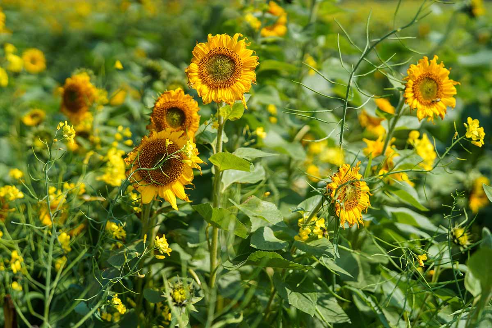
Tell me the distance from the camera to the green sunflower stem @ (216,205). Report lengths in cm. Reply in plain English.

Somewhere near 99.7 cm.

nearer the camera? the spot at pixel (91,232) or the large green leaf @ (263,261)
Reply in plain English.

The large green leaf @ (263,261).

Is the yellow flower cluster @ (423,149) located more distant from the camera compared to the sunflower center disc @ (220,68)?

yes

